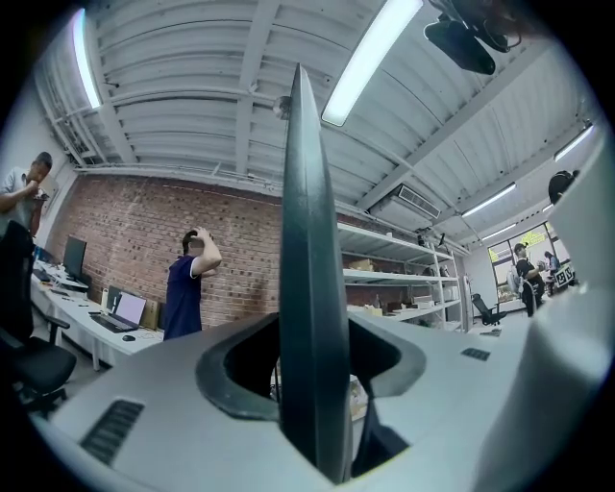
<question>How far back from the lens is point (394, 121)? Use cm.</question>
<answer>Its depth is about 115.5 centimetres.</answer>
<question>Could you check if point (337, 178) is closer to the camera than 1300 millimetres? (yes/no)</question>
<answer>No.</answer>
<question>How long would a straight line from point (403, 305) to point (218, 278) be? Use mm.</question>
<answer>It's about 2210 millimetres.</answer>
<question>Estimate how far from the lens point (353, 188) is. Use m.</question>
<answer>It's about 2.227 metres away.</answer>
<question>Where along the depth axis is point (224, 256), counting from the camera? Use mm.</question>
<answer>It's roughly 1450 millimetres from the lens.</answer>
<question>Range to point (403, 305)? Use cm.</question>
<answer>The depth is 158.6 centimetres.</answer>
